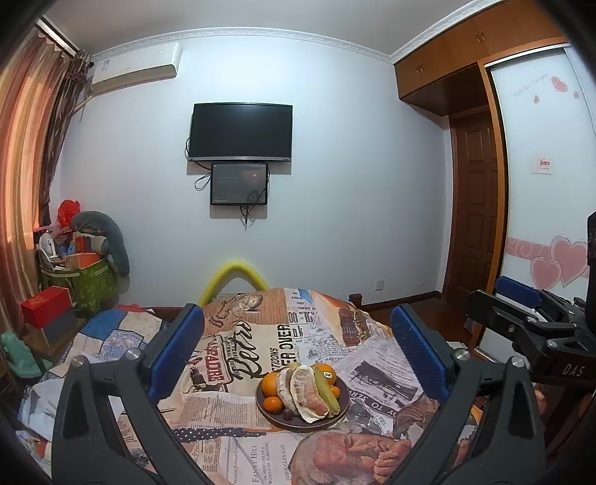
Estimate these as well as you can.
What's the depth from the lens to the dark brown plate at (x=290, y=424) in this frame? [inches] approximately 12.3in
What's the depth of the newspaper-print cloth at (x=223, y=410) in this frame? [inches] approximately 13.3in
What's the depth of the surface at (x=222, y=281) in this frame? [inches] approximately 63.6in
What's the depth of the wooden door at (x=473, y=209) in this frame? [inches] approximately 68.2in
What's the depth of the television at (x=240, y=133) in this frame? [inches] approximately 56.4in
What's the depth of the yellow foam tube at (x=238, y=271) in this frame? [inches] approximately 64.5in
